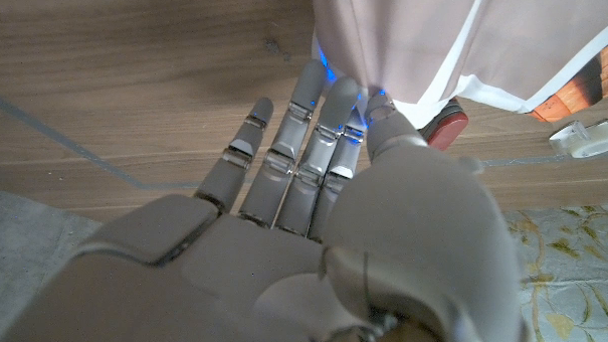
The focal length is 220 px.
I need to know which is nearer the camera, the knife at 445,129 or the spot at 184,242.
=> spot at 184,242
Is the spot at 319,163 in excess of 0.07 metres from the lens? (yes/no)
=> Yes.
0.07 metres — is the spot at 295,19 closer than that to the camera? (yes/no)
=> No.
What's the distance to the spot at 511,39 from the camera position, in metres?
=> 0.158
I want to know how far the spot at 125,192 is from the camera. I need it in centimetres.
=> 38.5
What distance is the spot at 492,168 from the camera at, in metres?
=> 0.359
